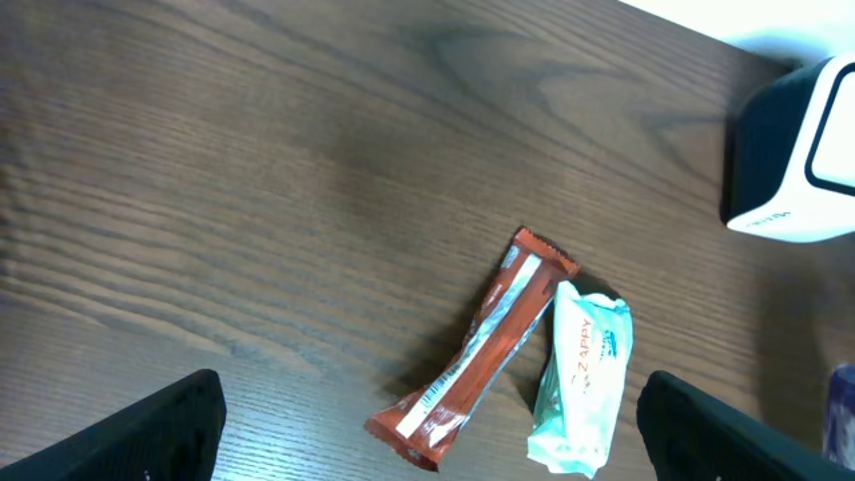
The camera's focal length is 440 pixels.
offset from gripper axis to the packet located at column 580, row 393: right: 0.092 metres, then down: 0.128 metres
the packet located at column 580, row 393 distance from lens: 0.265 metres
